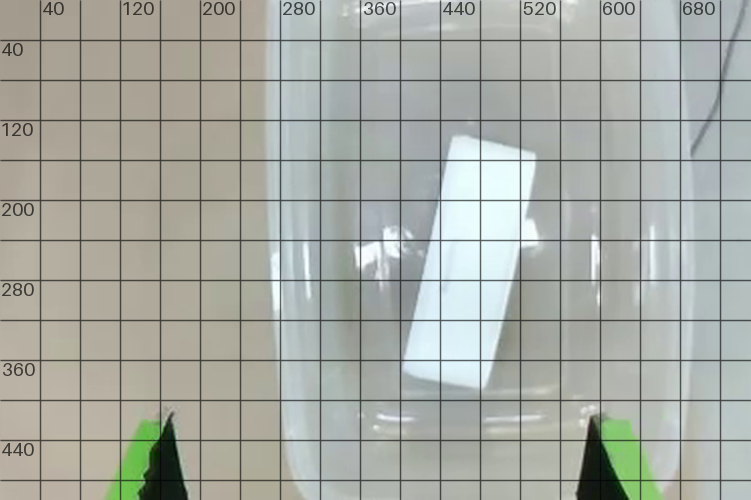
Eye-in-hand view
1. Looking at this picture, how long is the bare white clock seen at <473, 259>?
About 0.133 metres.
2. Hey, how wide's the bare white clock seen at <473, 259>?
About 0.048 metres.
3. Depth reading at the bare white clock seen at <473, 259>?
About 0.386 metres.
